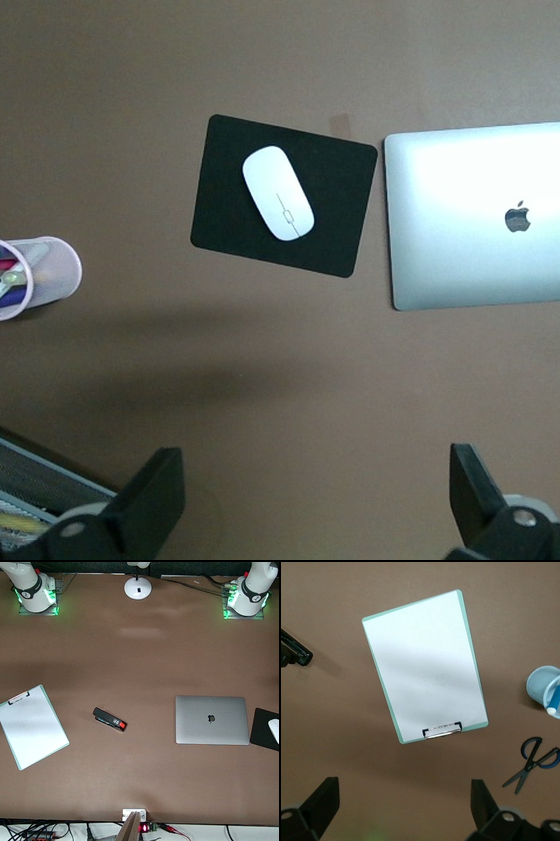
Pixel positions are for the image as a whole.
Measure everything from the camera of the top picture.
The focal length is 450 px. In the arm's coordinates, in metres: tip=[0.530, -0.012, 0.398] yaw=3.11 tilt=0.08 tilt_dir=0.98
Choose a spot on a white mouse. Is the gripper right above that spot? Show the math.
White mouse: at (279, 194)
Going straight down, the gripper lands at: (354, 283)
Gap right in the picture ≈ -0.084 m
Gap up in the picture ≈ 0.109 m
Picture right, in the arm's axes = (cos(yaw), sin(yaw)) = (cos(3.11), sin(3.11)) = (-1.000, 0.032)
Picture up, in the arm's axes = (-sin(yaw), cos(yaw)) = (-0.032, -1.000)
Move = gap right × picture right + gap up × picture up = -0.084 × (-1.000, 0.032) + 0.109 × (-0.032, -1.000) = (0.081, -0.112) m
Target = tip + move = (0.530, -0.012) + (0.081, -0.112) = (0.611, -0.124) m
Distance to move = √(0.081² + (-0.112)²) = 0.138 m
Lined up (within 0.02 m)? 0.138 ≥ 0.02, so no
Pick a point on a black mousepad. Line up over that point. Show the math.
Black mousepad: at (334, 229)
Going straight down, the gripper lands at: (354, 283)
Gap right in the picture ≈ -0.023 m
Gap up in the picture ≈ 0.067 m
Picture right, in the arm's axes = (cos(yaw), sin(yaw)) = (cos(3.11), sin(3.11)) = (-1.000, 0.032)
Picture up, in the arm's axes = (-sin(yaw), cos(yaw)) = (-0.032, -1.000)
Move = gap right × picture right + gap up × picture up = -0.023 × (-1.000, 0.032) + 0.067 × (-0.032, -1.000) = (0.021, -0.068) m
Target = tip + move = (0.530, -0.012) + (0.021, -0.068) = (0.551, -0.080) m
Distance to move = √(0.021² + (-0.068)²) = 0.071 m
Lined up before the move (within 0.02 m)? 0.071 ≥ 0.02, so no
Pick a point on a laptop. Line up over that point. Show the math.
Laptop: at (515, 213)
Going straight down, the gripper lands at: (354, 283)
Gap right in the picture ≈ 0.193 m
Gap up in the picture ≈ 0.082 m
Picture right, in the arm's axes = (cos(yaw), sin(yaw)) = (cos(3.11), sin(3.11)) = (-1.000, 0.032)
Picture up, in the arm's axes = (-sin(yaw), cos(yaw)) = (-0.032, -1.000)
Move = gap right × picture right + gap up × picture up = 0.193 × (-1.000, 0.032) + 0.082 × (-0.032, -1.000) = (-0.196, -0.076) m
Target = tip + move = (0.530, -0.012) + (-0.196, -0.076) = (0.334, -0.088) m
Distance to move = √((-0.196)² + (-0.076)²) = 0.210 m
Lined up before the move (within 0.02 m)? 0.210 ≥ 0.02, so no
